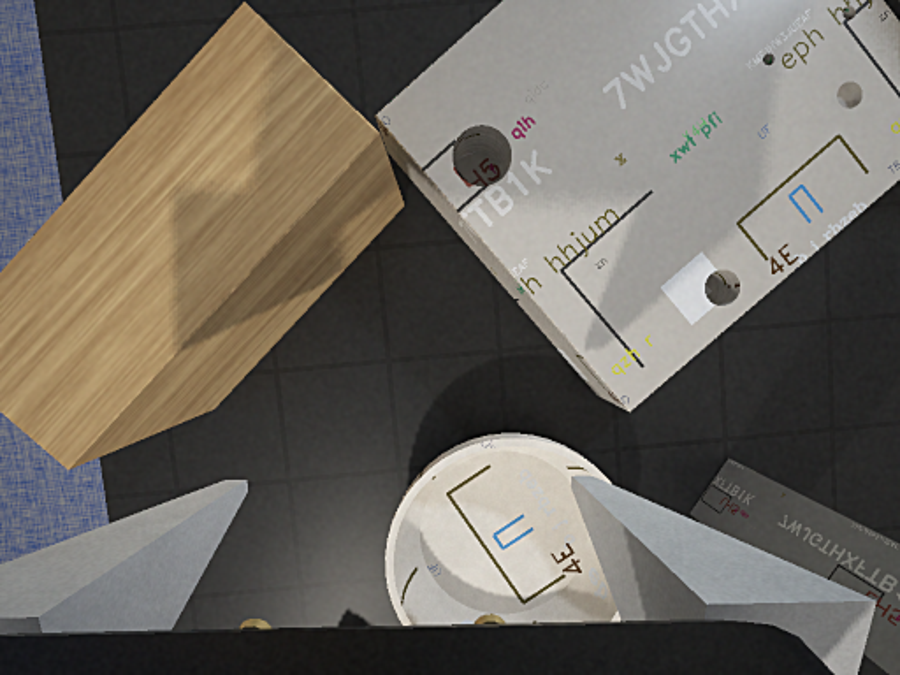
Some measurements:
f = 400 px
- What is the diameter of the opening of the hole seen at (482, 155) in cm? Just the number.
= 2.4
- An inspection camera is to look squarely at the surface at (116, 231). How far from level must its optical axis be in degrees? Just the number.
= 90
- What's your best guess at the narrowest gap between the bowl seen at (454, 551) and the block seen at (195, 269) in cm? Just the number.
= 9.2
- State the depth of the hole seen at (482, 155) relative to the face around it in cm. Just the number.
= 2.8
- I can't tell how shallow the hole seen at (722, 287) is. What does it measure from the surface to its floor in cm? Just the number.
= 1.3
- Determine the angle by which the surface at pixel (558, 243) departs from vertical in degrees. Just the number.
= 90
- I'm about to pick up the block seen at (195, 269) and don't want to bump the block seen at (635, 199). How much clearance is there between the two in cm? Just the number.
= 1.1
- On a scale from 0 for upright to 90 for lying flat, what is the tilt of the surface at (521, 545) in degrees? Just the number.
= 90
